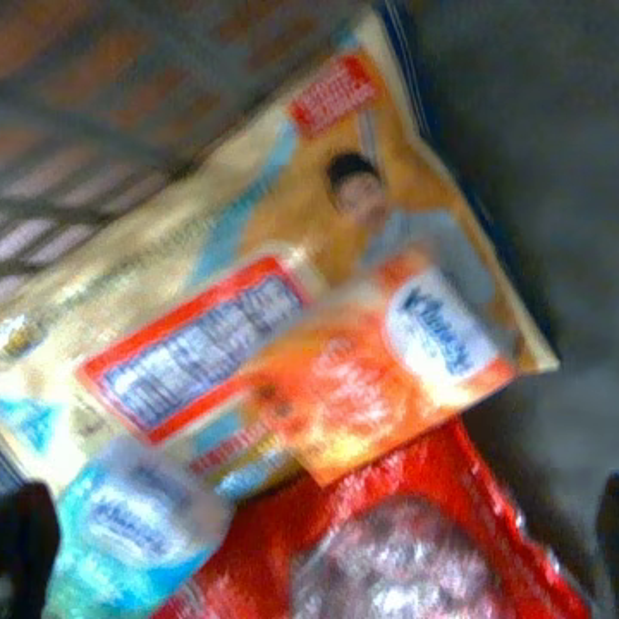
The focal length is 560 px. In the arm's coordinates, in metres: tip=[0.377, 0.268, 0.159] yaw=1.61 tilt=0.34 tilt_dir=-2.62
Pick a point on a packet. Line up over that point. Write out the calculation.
Packet: at (396, 544)
Where the gripper would land: (380, 359)
Gap right in the image ≈ 0.009 m
Gap up in the image ≈ -0.057 m
Image right, in the arm's axes = (cos(yaw), sin(yaw)) = (cos(1.61), sin(1.61)) = (-0.039, 0.999)
Image up, in the arm's axes = (-sin(yaw), cos(yaw)) = (-0.999, -0.039)
Move = gap right · image right + gap up · image up = 0.009 · (-0.039, 0.999) + (-0.057) · (-0.999, -0.039) = (0.057, 0.011) m
New position = tip + move = (0.377, 0.268) + (0.057, 0.011) = (0.434, 0.279) m
Distance to move = √(0.057² + 0.011²) = 0.058 m
Lined up already (within 0.02 m)? 0.058 ≥ 0.02, so no
